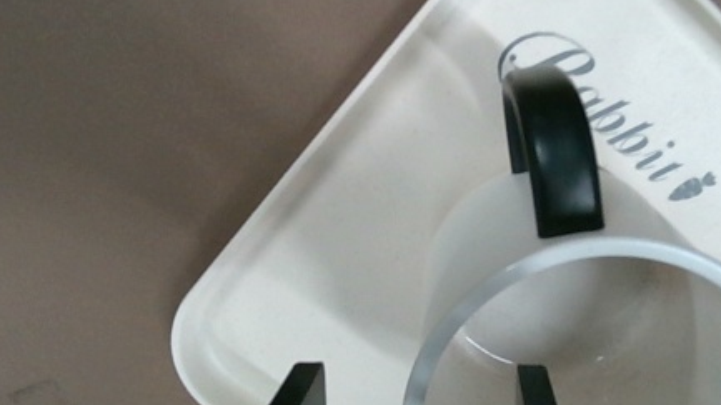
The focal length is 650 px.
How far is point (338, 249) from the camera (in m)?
0.228
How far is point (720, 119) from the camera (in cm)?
21.9
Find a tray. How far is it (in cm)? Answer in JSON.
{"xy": [698, 122], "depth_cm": 21.9}
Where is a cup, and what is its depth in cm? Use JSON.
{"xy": [670, 359], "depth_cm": 21.0}
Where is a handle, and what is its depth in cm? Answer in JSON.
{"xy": [550, 142], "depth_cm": 14.4}
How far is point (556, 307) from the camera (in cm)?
23.6
